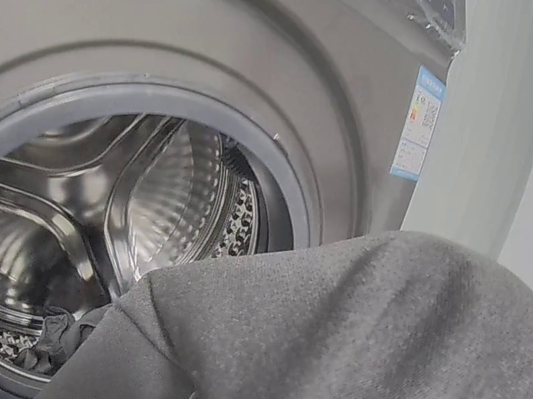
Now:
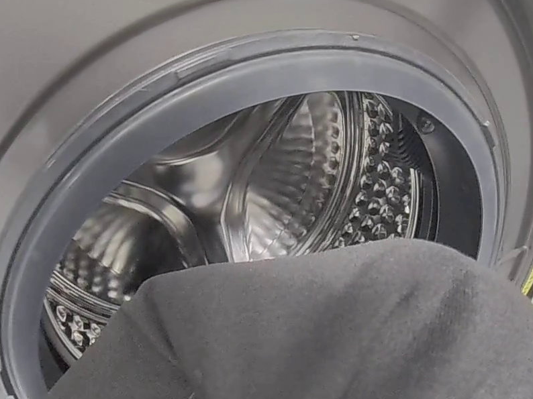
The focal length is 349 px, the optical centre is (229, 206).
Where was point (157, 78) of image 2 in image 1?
[12, 105]
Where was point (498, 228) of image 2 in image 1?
[312, 237]
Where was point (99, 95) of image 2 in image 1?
out of view
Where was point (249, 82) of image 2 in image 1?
[73, 109]
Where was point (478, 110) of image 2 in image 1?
[275, 131]
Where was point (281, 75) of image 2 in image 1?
[96, 105]
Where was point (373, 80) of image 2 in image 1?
[169, 108]
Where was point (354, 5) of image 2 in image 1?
[157, 56]
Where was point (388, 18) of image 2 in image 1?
[186, 64]
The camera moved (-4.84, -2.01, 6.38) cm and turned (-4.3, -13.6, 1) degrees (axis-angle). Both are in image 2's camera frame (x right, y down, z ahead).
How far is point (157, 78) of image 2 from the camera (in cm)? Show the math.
Same point in image 1: (12, 105)
Lens distortion: too large to triangulate
Depth by eye ≈ 11.0 cm
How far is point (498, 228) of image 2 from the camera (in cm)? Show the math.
Same point in image 1: (312, 237)
Lens distortion: too large to triangulate
Depth by eye ≈ 21.4 cm
